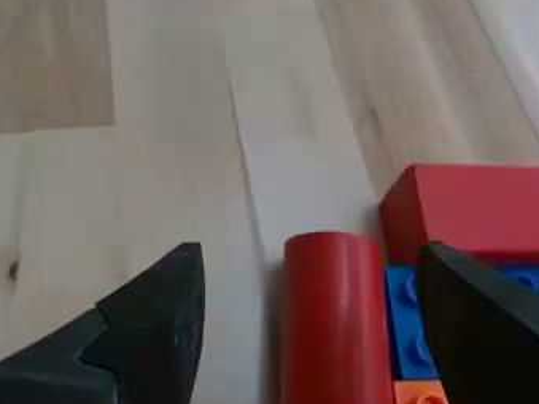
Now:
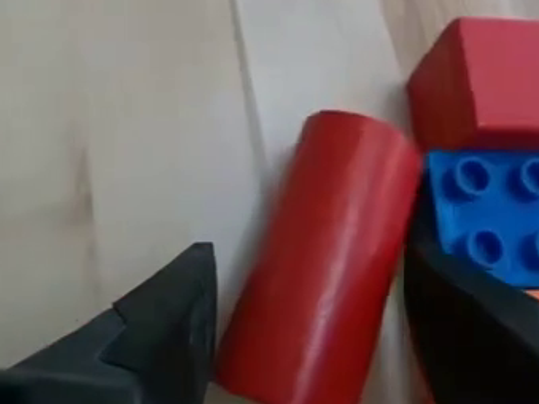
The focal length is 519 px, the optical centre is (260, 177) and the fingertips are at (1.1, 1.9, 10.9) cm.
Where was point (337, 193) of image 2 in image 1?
[326, 293]
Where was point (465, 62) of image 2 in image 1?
[418, 199]
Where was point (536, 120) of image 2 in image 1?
[472, 243]
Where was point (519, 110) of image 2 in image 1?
[461, 234]
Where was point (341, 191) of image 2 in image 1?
[329, 291]
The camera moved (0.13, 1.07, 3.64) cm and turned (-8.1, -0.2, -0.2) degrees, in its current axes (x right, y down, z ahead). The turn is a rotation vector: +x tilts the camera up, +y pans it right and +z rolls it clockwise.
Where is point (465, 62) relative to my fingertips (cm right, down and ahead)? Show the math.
Match in image 1: (418, 199)
Lens distortion: small
Without the rotation = (418, 199) rotated by (8.1, 0.2, 0.2) degrees = (421, 126)
Shift in y = 126 - 62 = 64 px
Pixels from centre = 126 - 177 = -51 px
Depth = (focal length * move down - pixels from centre * move ahead) / shift = (519 * 1.07 - (-51) * 3.64) / 64 = (555.33 - (-185.64)) / 64 = 740.97 / 64 = 11.6 cm
Right of the camera = (x - centre x) * depth / focal length = (465 - 260) * 11.6 / 519 = 4.6 cm
Down from the camera = (y - centre y) * depth / focal length = (62 - 177) * 11.6 / 519 = -2.6 cm
Offset = (right, down, depth) - fingertips = (4.6, -2.6, 11.6) - (1.1, 1.9, 10.9) = (3.5, -4.5, 0.7) cm
Between the fingers? no
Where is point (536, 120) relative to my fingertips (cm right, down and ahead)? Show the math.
Match in image 1: (472, 243)
Lens distortion: small
Without the rotation = (472, 243) rotated by (8.1, 0.2, 0.2) degrees = (472, 170)
Shift in x = 472 - 536 = -64 px
Pixels from centre = 472 - 260 = 212 px
Depth = (focal length * move right - pixels from centre * move ahead) / shift = (519 * 0.13 - 212 * 3.64) / (-64) = (67.47 - 771.68) / (-64) = -704.21 / (-64) = 11.0 cm
Right of the camera = (x - centre x) * depth / focal length = (536 - 260) * 11.0 / 519 = 5.8 cm
Down from the camera = (y - centre y) * depth / focal length = (120 - 177) * 11.0 / 519 = -1.2 cm
Offset = (right, down, depth) - fingertips = (5.8, -1.2, 11.0) - (1.1, 1.9, 10.9) = (4.7, -3.1, 0.1) cm
Between the fingers? no
